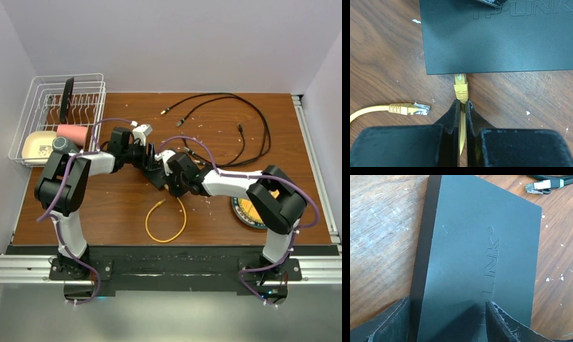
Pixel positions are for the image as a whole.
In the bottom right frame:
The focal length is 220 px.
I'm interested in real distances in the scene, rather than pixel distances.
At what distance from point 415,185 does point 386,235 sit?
0.043 meters

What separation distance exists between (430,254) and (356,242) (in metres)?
0.048

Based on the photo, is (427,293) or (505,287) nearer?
(427,293)

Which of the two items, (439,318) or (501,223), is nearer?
(439,318)

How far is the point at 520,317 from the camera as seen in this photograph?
17.2cm

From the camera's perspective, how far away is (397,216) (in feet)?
0.501

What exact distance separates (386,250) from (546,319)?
0.178 metres

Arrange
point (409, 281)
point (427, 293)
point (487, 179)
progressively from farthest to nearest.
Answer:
point (487, 179) → point (409, 281) → point (427, 293)

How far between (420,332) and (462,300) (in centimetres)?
3.4

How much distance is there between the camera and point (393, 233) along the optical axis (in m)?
0.151

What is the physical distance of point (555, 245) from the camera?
0.799 feet

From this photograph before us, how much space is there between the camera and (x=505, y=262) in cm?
16.5

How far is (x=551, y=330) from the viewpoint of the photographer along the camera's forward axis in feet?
0.764

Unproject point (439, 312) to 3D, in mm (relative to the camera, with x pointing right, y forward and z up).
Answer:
(-14, 135, -34)

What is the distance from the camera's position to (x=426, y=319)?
13.0 cm

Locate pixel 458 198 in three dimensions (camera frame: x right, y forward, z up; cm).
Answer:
(-0.2, 14.8, 4.0)

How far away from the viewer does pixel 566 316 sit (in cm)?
24.8
